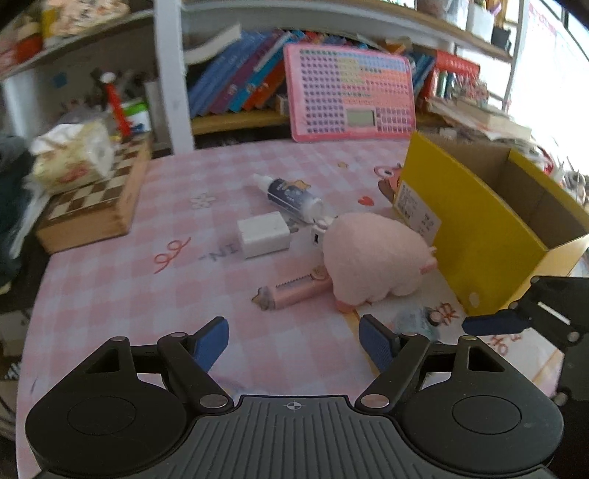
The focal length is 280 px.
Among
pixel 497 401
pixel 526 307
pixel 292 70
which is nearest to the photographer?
pixel 497 401

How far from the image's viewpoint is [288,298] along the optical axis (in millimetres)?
253

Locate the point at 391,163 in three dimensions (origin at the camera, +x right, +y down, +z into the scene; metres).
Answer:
(0.186, -0.177, 0.491)

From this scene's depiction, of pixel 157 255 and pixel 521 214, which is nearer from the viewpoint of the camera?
pixel 157 255

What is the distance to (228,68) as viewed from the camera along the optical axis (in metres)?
0.48

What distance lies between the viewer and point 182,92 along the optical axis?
16.27 inches

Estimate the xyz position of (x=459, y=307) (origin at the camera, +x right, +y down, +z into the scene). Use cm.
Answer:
(18.1, 5.9, 25.9)

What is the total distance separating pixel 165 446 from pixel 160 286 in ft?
0.83

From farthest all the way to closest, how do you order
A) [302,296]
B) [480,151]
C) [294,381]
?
[480,151] > [302,296] > [294,381]

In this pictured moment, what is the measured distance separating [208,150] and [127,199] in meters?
0.22

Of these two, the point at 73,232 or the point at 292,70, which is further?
the point at 292,70

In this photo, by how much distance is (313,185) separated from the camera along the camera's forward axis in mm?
415

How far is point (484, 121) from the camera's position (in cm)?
51.3

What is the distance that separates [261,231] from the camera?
0.29 m

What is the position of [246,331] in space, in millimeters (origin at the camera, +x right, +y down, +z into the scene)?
(-43, 69, 238)

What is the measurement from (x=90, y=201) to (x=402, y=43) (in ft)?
2.72

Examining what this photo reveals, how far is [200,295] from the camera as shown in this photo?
262 millimetres

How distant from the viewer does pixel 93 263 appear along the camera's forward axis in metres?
0.28

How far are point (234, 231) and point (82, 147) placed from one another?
0.26 metres

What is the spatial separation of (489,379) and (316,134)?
55.0cm

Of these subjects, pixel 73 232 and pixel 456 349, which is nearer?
pixel 456 349

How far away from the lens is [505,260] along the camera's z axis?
0.643ft

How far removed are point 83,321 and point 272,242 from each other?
0.762 feet
